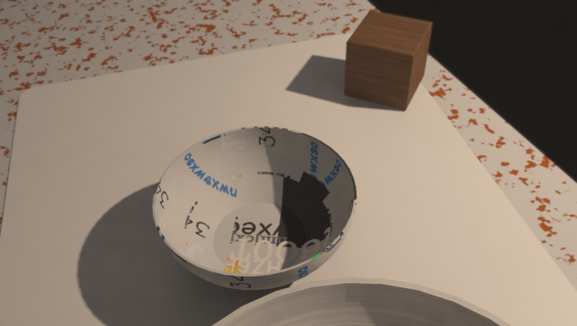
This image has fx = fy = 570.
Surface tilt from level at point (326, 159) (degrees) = 77
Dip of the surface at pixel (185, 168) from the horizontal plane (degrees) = 76
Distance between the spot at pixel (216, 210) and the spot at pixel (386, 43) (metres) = 0.163
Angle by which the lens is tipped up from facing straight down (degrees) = 46
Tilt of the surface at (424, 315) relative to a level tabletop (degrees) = 61
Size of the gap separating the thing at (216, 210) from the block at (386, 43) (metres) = 0.094
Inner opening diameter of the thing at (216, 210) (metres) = 0.104
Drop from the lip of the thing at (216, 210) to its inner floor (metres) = 0.038
